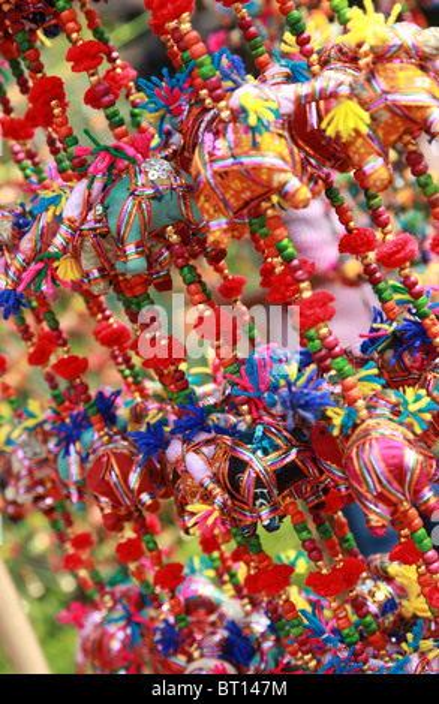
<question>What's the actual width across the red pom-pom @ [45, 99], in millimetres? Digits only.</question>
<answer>26</answer>
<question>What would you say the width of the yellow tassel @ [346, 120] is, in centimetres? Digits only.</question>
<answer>2.7</answer>
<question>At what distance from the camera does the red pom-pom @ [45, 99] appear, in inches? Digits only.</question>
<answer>30.7</answer>
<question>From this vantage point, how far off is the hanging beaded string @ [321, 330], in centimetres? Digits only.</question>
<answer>71.7</answer>
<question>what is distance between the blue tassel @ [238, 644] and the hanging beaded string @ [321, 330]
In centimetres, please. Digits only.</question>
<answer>30.1</answer>
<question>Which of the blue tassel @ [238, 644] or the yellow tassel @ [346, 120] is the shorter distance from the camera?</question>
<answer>yellow tassel</answer>
